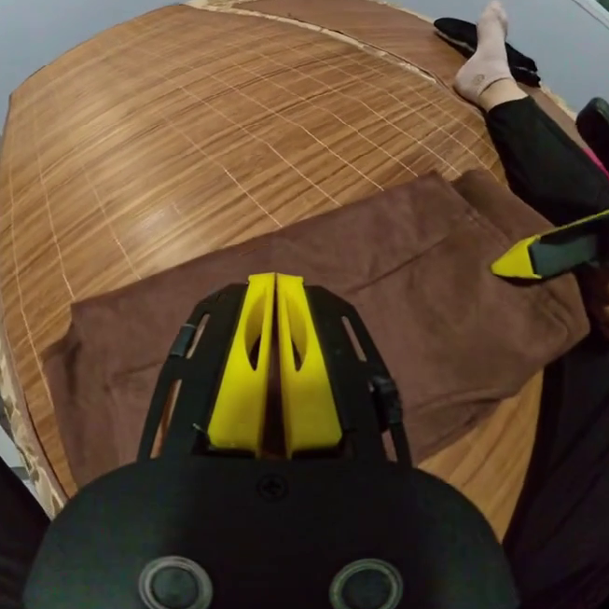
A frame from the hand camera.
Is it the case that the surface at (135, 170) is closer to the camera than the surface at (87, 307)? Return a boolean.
False
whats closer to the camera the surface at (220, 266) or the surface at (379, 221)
surface at (220, 266)
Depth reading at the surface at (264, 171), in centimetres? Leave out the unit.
28.7
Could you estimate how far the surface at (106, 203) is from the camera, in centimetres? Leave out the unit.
25.2
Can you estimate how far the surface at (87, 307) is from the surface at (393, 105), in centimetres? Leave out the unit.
51.7
